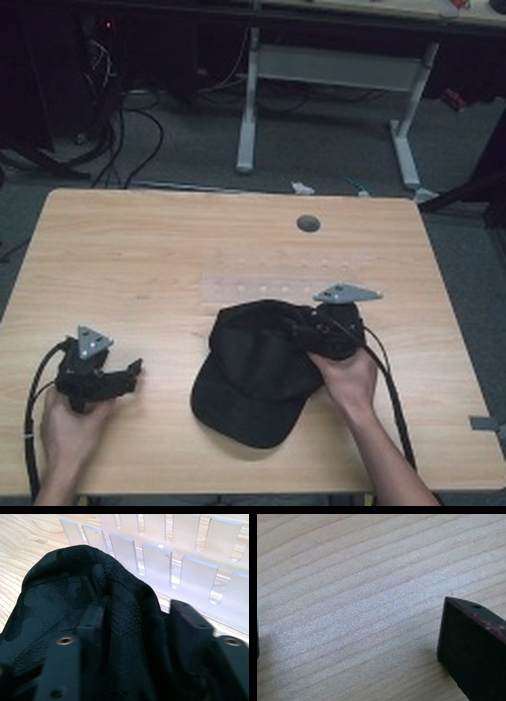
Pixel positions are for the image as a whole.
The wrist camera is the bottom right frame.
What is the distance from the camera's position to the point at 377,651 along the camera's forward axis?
0.362 ft

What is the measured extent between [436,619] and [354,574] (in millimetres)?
38

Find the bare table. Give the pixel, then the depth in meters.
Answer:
(339,541), 0.132 meters

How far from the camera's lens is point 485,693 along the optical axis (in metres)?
0.08

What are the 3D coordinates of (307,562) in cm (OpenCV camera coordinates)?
(-3.2, -2.0, 12.3)

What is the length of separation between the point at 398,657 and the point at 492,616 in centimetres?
3.8

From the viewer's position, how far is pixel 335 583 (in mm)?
121

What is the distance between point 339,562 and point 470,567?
0.06m

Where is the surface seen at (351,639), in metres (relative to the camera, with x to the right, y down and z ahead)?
(-0.012, 0.012, 0.111)

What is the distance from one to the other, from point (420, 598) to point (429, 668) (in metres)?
0.03

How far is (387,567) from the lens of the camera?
0.13 m

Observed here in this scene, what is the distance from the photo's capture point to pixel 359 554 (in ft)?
0.43

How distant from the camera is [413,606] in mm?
122

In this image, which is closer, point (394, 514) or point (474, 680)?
point (474, 680)

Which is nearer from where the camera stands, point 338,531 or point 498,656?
point 498,656

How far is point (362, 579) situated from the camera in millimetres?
124

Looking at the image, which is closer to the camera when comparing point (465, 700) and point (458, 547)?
point (465, 700)

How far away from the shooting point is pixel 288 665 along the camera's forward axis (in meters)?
0.10
